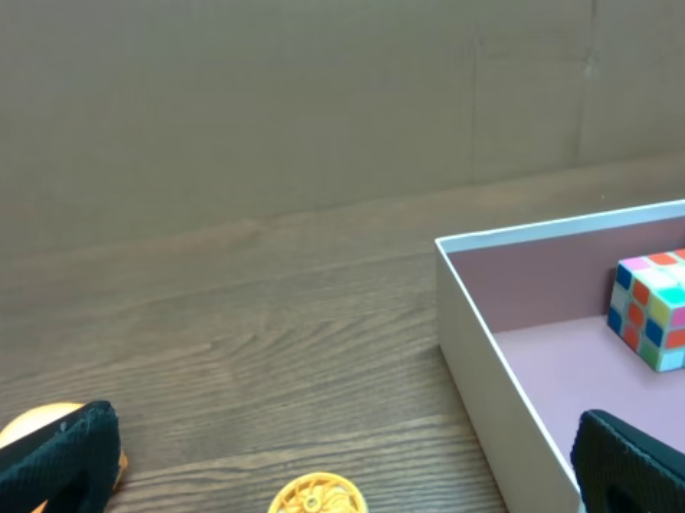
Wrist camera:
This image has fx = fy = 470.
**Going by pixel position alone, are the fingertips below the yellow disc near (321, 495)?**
no

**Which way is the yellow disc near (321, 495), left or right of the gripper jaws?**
left

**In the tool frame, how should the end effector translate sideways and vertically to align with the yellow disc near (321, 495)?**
0.5 inches to the left, 5.6 inches down

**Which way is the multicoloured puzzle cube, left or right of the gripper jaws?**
right

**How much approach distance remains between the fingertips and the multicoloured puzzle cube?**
6.8 inches

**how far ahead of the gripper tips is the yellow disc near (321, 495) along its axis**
3.6 inches

